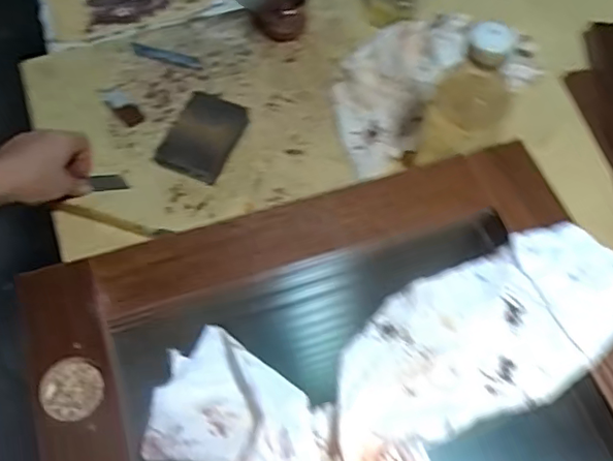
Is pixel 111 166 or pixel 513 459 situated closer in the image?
pixel 513 459

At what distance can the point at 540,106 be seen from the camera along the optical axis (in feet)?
2.38

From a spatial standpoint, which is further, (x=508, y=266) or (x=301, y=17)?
(x=301, y=17)

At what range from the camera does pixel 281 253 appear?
0.38 meters

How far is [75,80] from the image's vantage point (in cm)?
78.4

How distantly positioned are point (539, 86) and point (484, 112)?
0.22 m

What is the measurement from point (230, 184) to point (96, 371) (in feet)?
1.16

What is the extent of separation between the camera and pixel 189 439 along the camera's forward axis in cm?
30.9

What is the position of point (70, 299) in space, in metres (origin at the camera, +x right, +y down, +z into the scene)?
(-0.140, 0.041, 0.362)

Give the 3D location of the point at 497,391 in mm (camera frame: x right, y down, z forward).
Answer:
(106, 89, 338)

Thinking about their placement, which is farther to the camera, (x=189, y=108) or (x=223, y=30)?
(x=223, y=30)

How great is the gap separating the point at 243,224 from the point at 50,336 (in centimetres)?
13.0

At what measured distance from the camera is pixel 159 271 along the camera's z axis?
37.3 centimetres

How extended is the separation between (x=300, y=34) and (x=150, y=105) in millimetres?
213

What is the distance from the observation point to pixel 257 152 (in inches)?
27.69

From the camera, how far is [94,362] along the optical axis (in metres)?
0.35

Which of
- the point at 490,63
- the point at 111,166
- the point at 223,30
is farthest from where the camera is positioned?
the point at 223,30

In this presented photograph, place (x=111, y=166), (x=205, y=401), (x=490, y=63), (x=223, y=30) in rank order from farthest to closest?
(x=223, y=30)
(x=111, y=166)
(x=490, y=63)
(x=205, y=401)

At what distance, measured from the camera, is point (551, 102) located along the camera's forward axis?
0.72 meters

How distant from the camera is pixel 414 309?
0.36 meters

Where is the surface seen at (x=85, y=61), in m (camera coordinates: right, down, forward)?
(-0.279, -0.213, 0.768)

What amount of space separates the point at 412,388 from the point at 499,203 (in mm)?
148

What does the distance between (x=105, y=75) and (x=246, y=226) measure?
0.47 metres
